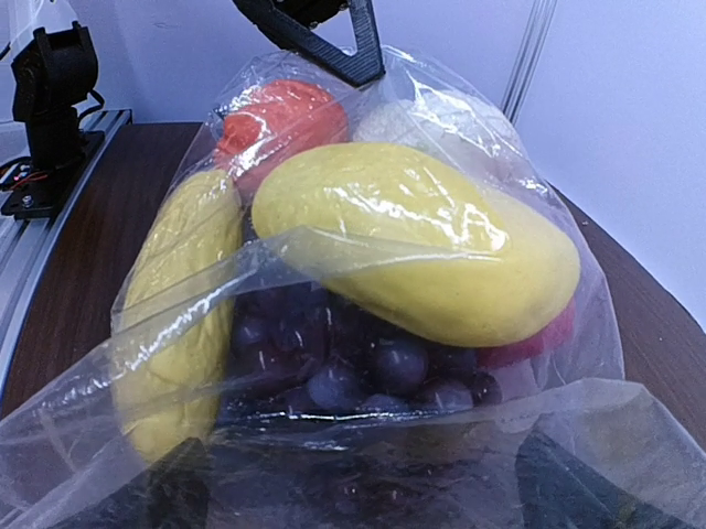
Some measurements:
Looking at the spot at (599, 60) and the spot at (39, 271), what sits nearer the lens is the spot at (39, 271).
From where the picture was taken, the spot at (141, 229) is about 27.9 centimetres away.
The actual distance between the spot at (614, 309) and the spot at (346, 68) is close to 36.4 centimetres.
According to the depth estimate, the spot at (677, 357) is 29.5 centimetres from the camera.
